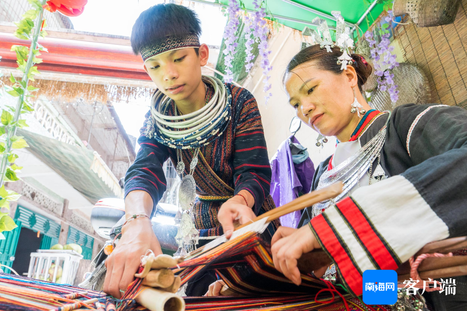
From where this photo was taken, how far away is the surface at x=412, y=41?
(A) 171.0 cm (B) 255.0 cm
A
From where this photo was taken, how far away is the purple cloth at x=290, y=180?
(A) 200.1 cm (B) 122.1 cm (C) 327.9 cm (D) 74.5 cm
A
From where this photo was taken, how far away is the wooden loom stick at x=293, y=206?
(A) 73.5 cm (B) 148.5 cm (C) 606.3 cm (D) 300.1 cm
A
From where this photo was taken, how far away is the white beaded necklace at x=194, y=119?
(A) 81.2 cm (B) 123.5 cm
B
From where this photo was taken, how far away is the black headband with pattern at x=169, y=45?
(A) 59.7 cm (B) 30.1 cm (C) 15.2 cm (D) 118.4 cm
D
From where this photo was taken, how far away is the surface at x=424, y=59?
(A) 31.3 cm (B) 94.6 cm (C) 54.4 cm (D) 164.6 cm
D
